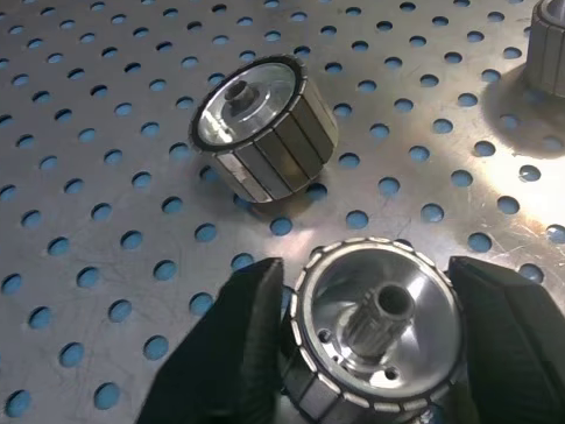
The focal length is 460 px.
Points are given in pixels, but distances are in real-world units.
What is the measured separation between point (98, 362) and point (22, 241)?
0.169ft

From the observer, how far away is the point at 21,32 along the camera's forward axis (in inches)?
8.68

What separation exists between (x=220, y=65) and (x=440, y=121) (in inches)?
3.54

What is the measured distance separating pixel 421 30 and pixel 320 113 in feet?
0.271

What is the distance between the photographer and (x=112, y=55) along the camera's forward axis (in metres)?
0.204

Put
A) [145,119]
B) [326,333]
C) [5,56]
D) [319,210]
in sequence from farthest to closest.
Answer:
1. [5,56]
2. [145,119]
3. [319,210]
4. [326,333]

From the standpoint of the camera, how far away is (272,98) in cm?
13.5

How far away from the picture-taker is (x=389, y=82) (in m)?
0.171

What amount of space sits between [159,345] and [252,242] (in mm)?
39

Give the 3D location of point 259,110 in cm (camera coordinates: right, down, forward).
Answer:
(-0.7, -3.0, 13.5)

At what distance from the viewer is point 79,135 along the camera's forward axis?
175 mm

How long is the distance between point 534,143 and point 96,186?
5.77 inches

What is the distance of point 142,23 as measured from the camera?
0.211 meters

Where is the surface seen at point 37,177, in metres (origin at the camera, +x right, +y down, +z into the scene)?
(-0.083, -0.012, 0.162)

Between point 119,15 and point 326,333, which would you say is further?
point 119,15

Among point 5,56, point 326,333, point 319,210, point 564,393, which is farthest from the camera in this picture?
point 5,56

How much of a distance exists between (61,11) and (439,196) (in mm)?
199

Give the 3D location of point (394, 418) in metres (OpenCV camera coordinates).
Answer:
(0.021, 0.040, 0.085)

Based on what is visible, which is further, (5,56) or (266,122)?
(5,56)

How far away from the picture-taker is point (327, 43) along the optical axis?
18.9 centimetres

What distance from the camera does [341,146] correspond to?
155 millimetres

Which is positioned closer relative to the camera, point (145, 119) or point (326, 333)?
point (326, 333)

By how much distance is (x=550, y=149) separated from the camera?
0.476ft
